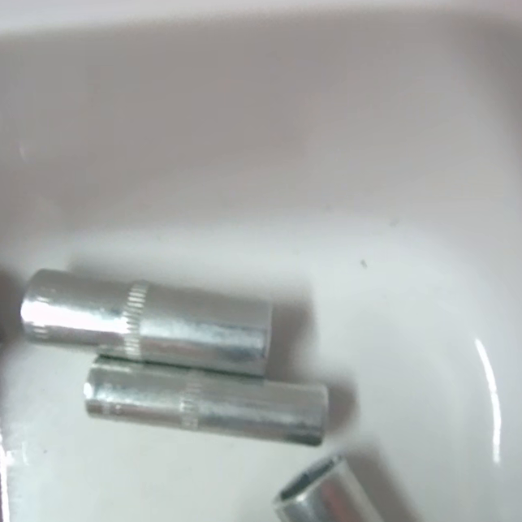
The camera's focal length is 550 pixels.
the longer silver socket at (136, 320) major axis length: 50 mm
